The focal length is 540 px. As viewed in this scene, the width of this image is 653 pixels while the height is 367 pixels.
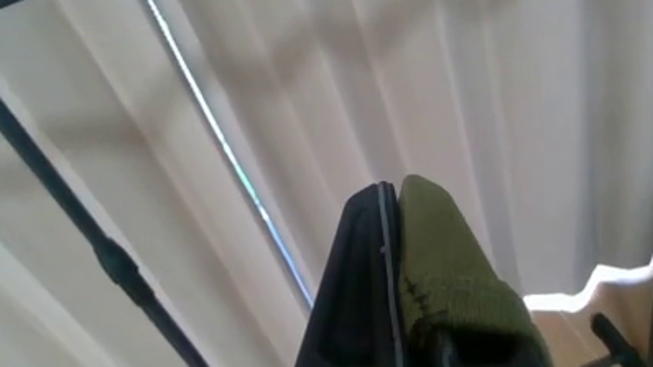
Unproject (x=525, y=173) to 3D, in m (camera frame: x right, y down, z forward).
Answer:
(0.388, -0.019, 1.047)

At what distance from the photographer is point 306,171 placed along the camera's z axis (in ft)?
3.112

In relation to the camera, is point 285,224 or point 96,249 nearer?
point 96,249

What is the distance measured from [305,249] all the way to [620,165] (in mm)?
653

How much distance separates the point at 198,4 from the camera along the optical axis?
2.436 ft

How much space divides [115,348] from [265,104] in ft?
1.898

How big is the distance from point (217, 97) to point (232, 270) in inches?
15.25

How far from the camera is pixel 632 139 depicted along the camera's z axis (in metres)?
1.028

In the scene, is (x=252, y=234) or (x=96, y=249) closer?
(x=96, y=249)

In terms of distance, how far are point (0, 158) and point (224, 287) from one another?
1.440 feet

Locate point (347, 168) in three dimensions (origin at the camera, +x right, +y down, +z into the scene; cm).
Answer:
(3.6, -2.5, 94.2)

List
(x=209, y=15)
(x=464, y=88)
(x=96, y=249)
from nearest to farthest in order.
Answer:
1. (x=96, y=249)
2. (x=209, y=15)
3. (x=464, y=88)

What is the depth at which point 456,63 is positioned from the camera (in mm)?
862

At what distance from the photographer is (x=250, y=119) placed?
2.766 ft

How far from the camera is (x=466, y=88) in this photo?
896mm

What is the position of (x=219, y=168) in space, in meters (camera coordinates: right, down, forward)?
(-0.170, -0.023, 0.874)

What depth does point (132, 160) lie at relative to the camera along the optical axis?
0.867 metres

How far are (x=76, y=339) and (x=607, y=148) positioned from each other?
3.562 feet

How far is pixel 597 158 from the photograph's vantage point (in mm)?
1037

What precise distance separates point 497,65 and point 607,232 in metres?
0.531

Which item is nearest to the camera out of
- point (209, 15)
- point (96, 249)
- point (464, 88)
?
point (96, 249)

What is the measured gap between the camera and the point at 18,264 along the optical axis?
0.896 metres

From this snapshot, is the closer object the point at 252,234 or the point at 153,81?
the point at 153,81
